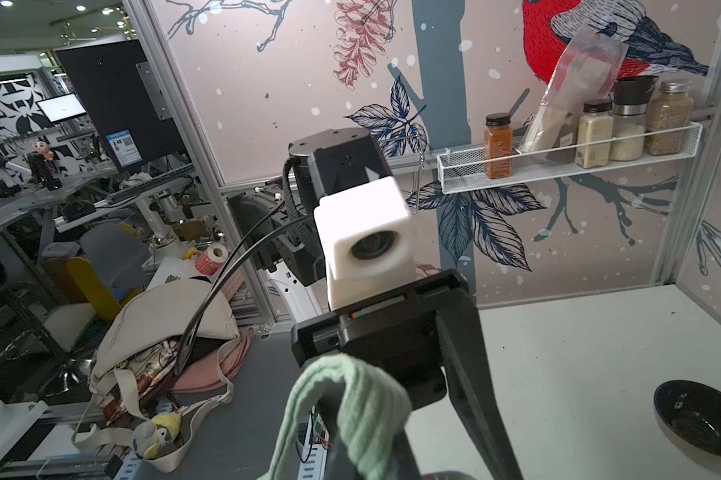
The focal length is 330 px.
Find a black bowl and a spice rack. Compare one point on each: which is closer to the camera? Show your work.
Black bowl: pixel (699, 412), depth ≈ 51.9 cm
Spice rack: pixel (462, 176), depth ≈ 67.5 cm
Depths: 51.9 < 67.5
Answer: black bowl
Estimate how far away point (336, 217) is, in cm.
13.4
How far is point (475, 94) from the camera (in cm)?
66.4
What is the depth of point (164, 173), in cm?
89.5
